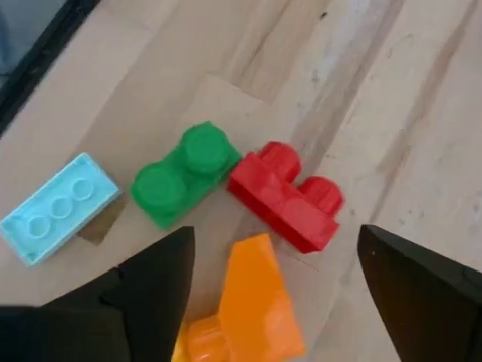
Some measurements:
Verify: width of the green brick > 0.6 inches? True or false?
true
